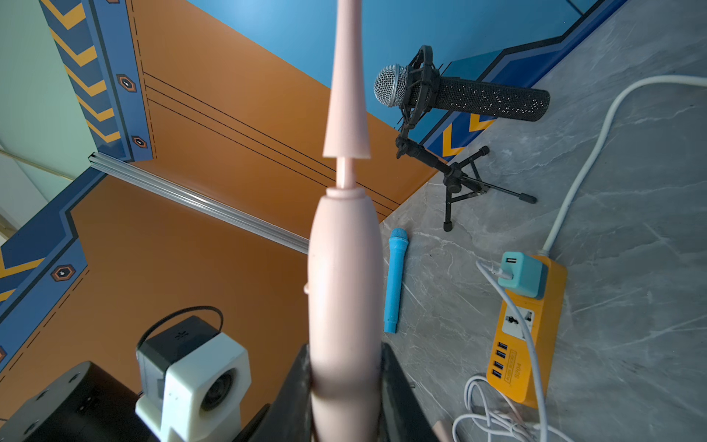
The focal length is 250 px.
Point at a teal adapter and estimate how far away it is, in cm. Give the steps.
Location: (528, 270)
Opposite edges: (519, 294), (527, 255)
Apparent size = √((527 − 519)² + (294 − 255)²) = 40 px
Real size ≈ 4.2 cm
Distance = focal length × real size / apparent size = 250 × 4.2 / 40 = 26.2 cm
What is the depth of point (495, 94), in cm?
33.0
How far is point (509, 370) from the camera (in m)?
0.289
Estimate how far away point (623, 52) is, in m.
0.336
